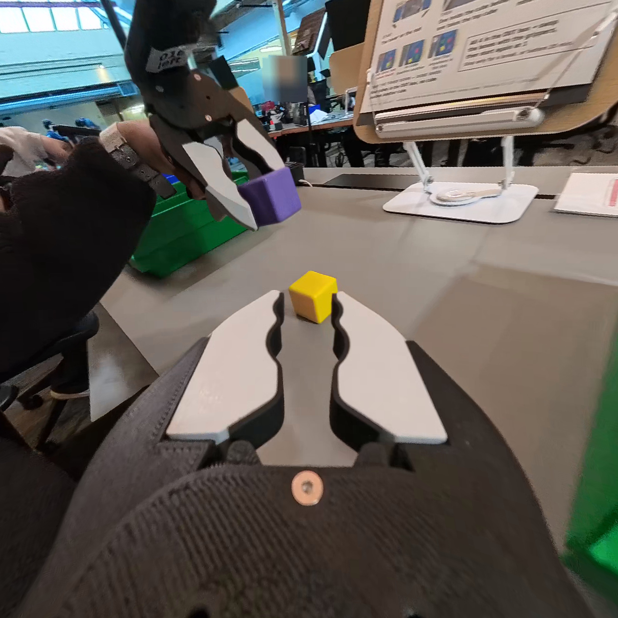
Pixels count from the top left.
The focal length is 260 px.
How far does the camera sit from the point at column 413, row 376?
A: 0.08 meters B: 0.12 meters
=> A
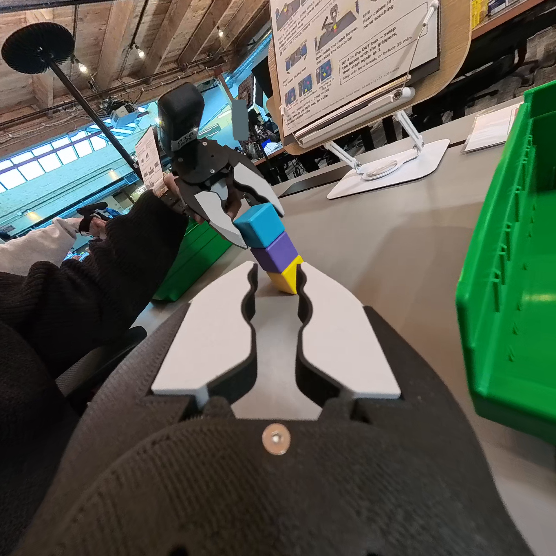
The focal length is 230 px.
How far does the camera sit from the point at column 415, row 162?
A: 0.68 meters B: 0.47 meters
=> B
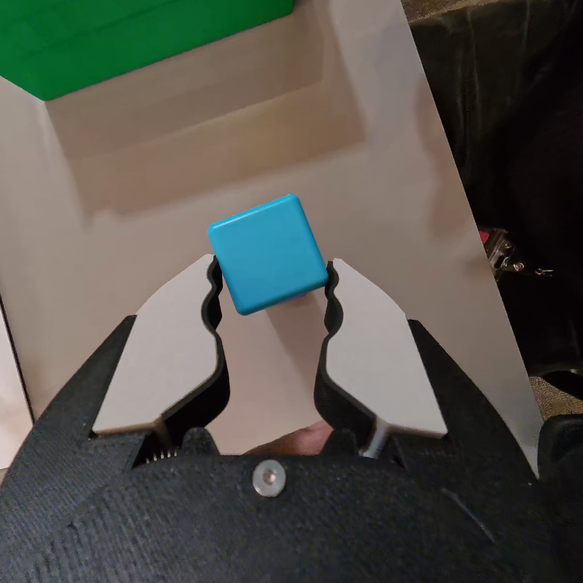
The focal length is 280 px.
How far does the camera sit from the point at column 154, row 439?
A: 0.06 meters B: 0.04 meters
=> A
